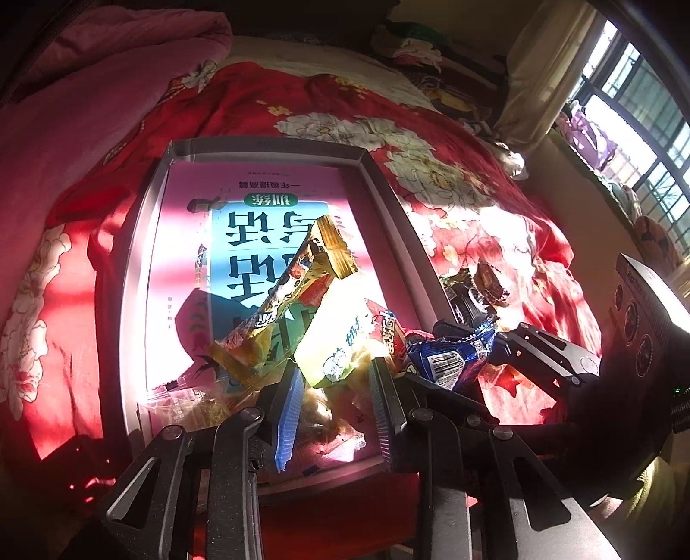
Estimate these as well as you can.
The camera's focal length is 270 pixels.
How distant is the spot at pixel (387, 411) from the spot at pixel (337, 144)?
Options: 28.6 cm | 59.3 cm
28.6 cm
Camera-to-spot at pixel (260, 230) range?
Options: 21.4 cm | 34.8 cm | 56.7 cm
21.4 cm
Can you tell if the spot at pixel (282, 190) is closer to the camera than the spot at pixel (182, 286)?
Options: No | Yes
No
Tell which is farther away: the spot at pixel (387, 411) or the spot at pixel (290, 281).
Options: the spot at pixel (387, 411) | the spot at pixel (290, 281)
the spot at pixel (290, 281)
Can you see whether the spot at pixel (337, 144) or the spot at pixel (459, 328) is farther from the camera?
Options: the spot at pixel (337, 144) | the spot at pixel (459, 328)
the spot at pixel (337, 144)
